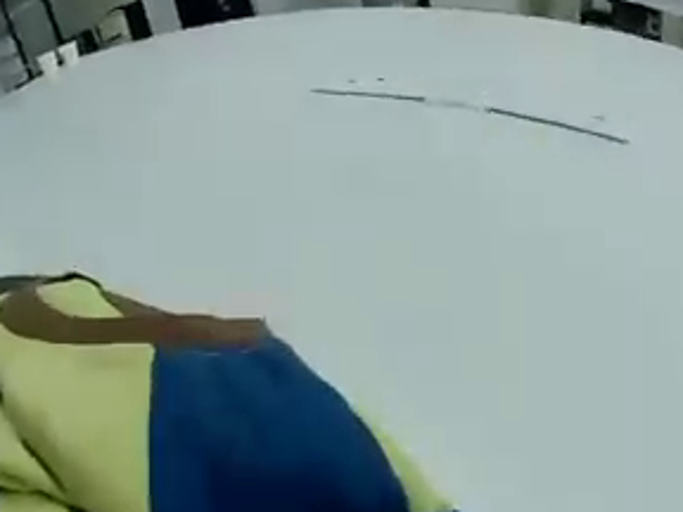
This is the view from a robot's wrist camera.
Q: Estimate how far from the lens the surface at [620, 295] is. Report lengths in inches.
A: 7.9 in or so.
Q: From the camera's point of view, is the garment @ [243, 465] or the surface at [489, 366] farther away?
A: The surface at [489, 366] is deeper.
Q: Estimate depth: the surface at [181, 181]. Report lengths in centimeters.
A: Close to 35.1 cm.
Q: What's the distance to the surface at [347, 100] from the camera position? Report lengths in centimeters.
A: The camera is 44.8 cm from the surface at [347, 100].
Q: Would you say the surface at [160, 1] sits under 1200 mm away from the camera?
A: no
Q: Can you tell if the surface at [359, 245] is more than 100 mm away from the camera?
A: yes
